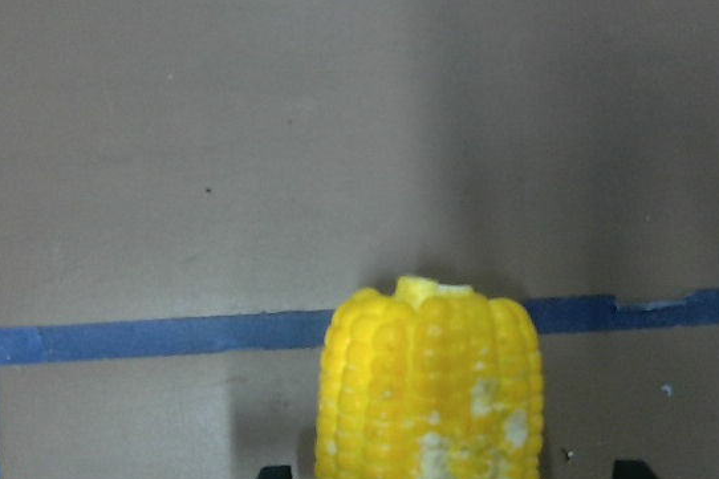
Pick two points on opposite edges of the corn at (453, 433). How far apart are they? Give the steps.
True size ≈ 5.0 cm
Endpoints: (318, 427), (541, 437)
Apparent size = √((541 - 318)² + (437 - 427)²) = 223 px
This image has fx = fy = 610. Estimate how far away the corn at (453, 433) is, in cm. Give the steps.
Distance = focal length × true size / apparent size = 610 × 5.0 / 223 = 13.7 cm
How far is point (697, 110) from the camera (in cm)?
17.7
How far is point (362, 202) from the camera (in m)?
0.174
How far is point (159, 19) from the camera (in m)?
0.175
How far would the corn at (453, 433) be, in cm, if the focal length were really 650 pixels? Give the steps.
Distance = focal length × true size / apparent size = 650 × 5.0 / 223 = 14.6 cm
